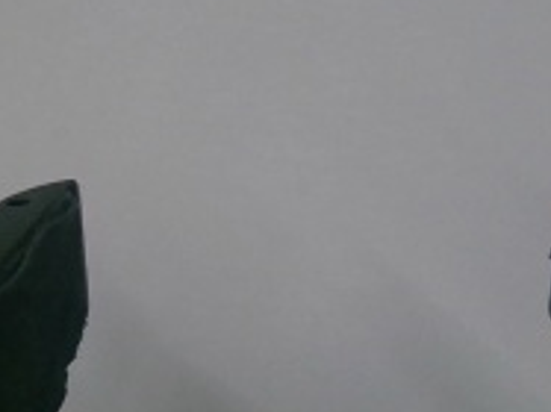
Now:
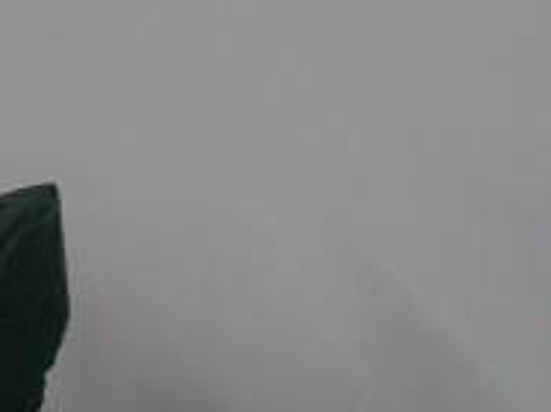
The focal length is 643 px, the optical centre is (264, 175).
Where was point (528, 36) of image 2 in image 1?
[494, 25]
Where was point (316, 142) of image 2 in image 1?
[256, 153]
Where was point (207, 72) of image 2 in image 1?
[143, 88]
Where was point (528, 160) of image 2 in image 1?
[488, 155]
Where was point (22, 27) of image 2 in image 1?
out of view
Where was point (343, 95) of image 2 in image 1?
[288, 101]
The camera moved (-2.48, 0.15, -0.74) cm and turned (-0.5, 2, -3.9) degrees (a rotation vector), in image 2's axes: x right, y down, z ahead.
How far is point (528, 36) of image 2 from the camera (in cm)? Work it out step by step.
Match in image 1: (494, 25)
Lens distortion: small
Without the rotation = (494, 25) rotated by (0.5, -2, 3.9) degrees = (479, 36)
Parallax in x = 479 − 528 = -49 px
Pixels from centre = 479 − 264 = 215 px
Depth = (focal length × move right − pixels from centre × move ahead) / parallax = (643 × (-2.48) − 215 × (-0.74)) / (-49) = (-1594.64 − (-159.1)) / (-49) = -1435.54 / (-49) = 29.3 cm
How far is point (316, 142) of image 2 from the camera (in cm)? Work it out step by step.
Match in image 1: (256, 153)
Lens distortion: small
Without the rotation = (256, 153) rotated by (0.5, -2, 3.9) degrees = (235, 146)
Parallax in x = 235 − 316 = -81 px
Pixels from centre = 235 − 264 = -29 px
Depth = (focal length × move right − pixels from centre × move ahead) / parallax = (643 × (-2.48) − (-29) × (-0.74)) / (-81) = (-1594.64 − 21.46) / (-81) = -1616.1 / (-81) = 20.0 cm
